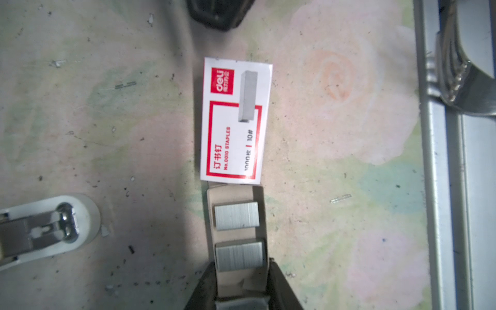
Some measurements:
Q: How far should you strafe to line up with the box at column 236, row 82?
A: 0.1 cm to the left
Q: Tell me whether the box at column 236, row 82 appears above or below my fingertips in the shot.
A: above
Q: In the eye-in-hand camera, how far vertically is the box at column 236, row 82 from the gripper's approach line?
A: 8.5 cm up
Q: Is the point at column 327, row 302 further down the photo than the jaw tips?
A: yes
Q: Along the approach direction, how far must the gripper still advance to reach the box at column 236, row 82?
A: 2.9 cm
